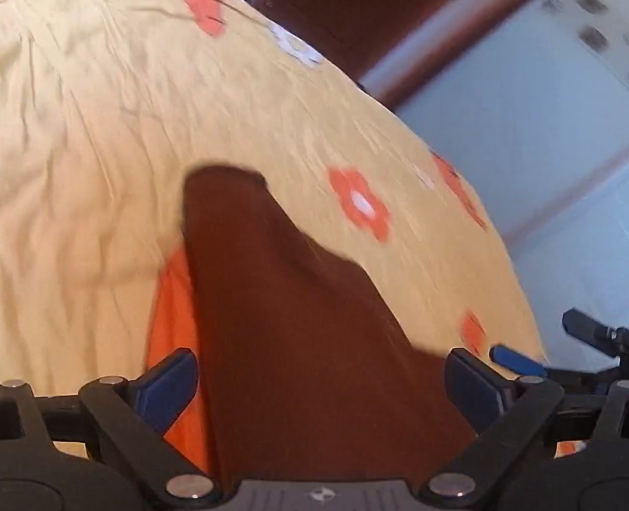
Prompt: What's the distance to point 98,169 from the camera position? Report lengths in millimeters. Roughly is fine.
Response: 246

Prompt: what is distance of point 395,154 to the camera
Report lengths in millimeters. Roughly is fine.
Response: 682

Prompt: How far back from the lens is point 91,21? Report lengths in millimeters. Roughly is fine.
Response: 306

